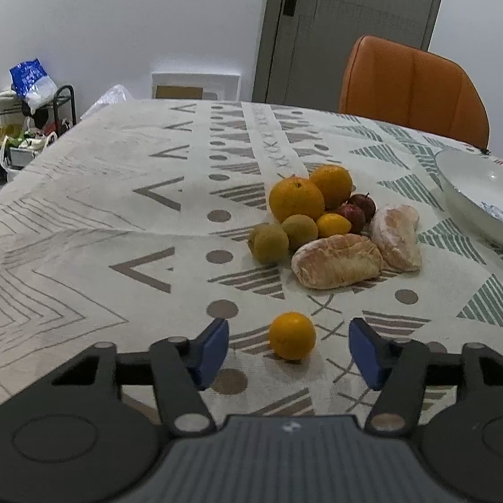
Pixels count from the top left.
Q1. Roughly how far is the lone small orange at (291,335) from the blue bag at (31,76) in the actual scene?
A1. approx. 189 centimeters

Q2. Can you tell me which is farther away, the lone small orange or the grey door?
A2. the grey door

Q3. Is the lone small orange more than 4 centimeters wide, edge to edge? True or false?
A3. false

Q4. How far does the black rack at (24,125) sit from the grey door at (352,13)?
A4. approx. 182 centimeters

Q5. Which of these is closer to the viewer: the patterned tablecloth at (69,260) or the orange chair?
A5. the patterned tablecloth

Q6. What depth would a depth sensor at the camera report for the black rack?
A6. approx. 128 centimeters

